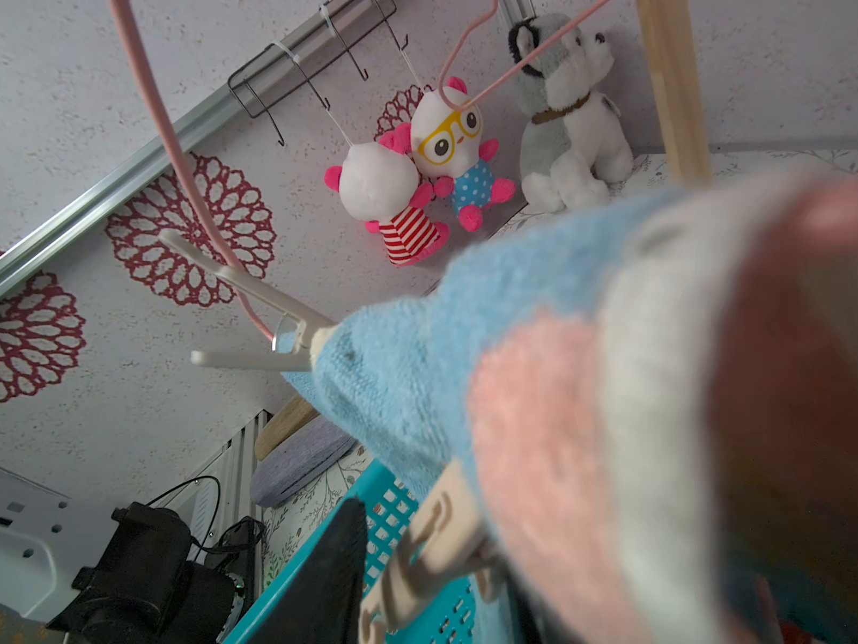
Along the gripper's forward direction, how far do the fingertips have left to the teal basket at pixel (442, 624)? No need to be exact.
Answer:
approximately 0.08 metres
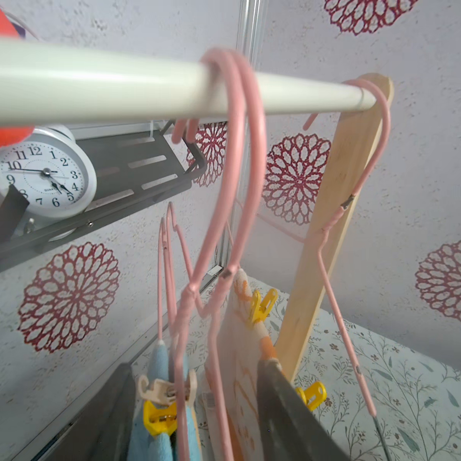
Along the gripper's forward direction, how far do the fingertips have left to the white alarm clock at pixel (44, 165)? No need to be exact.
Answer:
approximately 0.16 metres
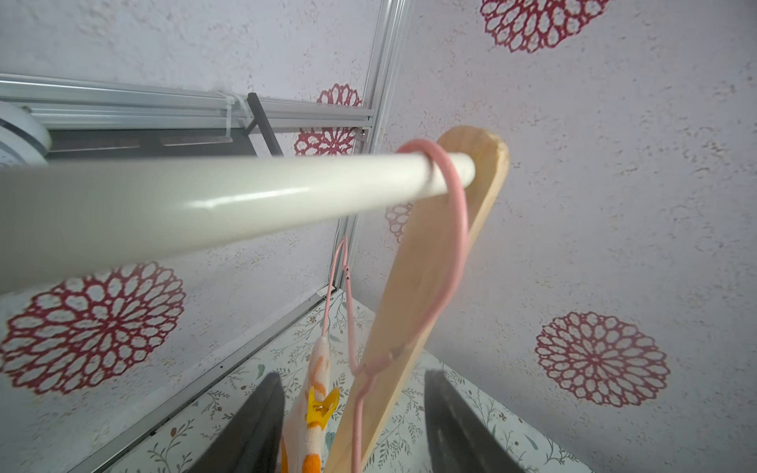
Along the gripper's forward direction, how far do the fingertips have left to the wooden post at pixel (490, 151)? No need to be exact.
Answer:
approximately 0.03 metres
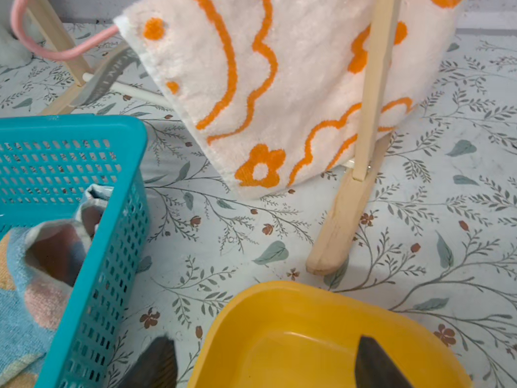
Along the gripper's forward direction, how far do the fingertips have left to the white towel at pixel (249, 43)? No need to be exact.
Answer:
approximately 0.16 metres
